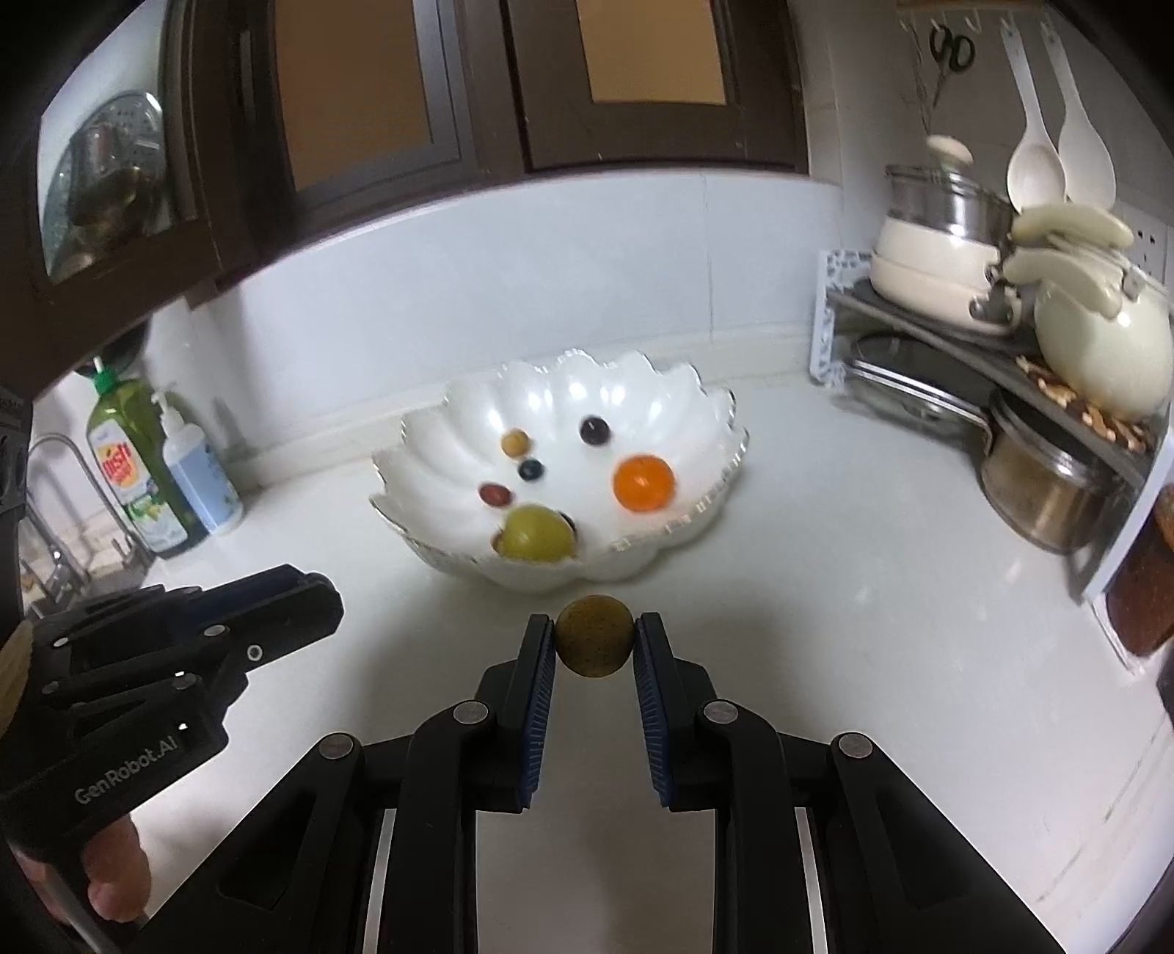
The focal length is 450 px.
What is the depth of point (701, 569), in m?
0.299
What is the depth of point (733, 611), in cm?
26.9
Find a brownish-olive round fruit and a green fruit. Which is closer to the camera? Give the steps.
Brownish-olive round fruit: at (593, 630), depth: about 11.2 cm
Green fruit: at (536, 534), depth: about 26.1 cm
Depths: 11.2 < 26.1
Closer: brownish-olive round fruit
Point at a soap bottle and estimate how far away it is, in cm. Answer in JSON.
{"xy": [218, 511], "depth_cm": 38.5}
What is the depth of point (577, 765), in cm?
20.5
